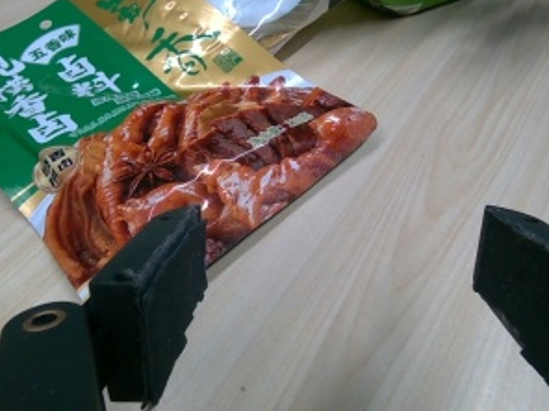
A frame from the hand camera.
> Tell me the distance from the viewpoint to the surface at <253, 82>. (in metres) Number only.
0.242
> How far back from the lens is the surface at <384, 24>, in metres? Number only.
0.294
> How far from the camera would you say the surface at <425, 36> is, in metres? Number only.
0.284
